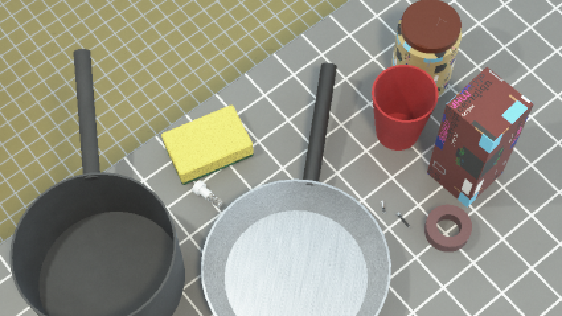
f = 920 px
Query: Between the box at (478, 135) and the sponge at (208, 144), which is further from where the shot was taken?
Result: The sponge.
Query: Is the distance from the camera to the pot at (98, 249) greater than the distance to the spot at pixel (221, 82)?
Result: No.
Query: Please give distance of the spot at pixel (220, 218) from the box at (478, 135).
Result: 34 cm.
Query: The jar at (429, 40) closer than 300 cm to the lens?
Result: Yes.
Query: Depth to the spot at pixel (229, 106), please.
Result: 128 cm.
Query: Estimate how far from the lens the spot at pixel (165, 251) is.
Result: 122 cm.
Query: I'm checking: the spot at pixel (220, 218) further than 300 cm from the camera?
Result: No.
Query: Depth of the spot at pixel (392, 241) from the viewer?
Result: 122 cm.
